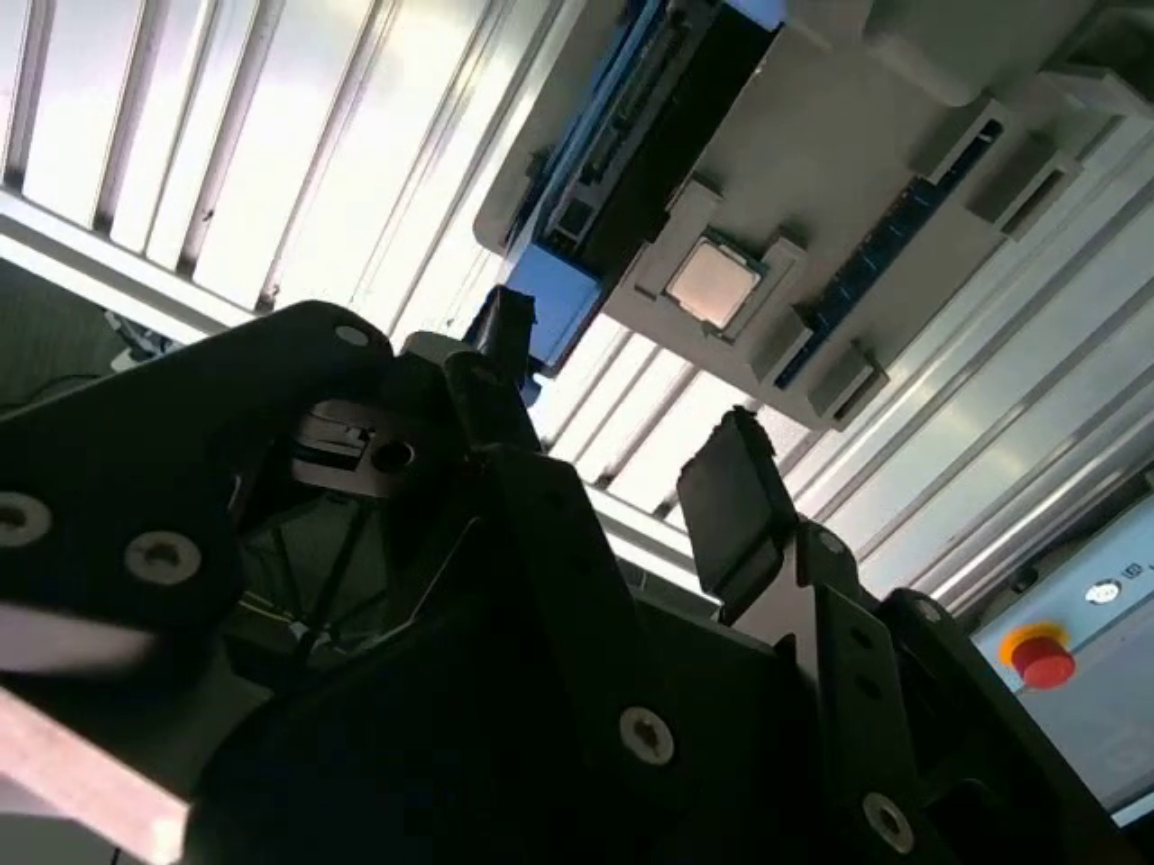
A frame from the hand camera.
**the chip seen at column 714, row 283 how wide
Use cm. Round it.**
3

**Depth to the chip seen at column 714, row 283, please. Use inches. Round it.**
13

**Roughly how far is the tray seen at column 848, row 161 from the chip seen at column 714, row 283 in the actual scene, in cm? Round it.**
7

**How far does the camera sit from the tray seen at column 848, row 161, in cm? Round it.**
30

